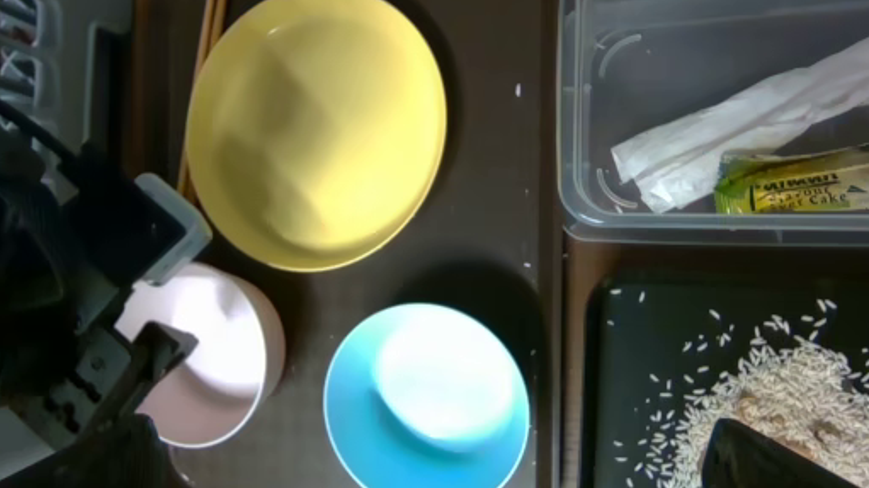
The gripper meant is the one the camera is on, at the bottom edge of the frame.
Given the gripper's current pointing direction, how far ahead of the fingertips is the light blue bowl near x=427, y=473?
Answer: Around 0.183m to go.
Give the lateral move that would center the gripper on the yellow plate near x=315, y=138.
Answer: About 0.077m left.
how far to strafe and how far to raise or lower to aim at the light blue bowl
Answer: Move 0.000m right and 0.187m down to align with the light blue bowl.
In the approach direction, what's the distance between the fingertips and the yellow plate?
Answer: Roughly 0.305m ahead of the tips.
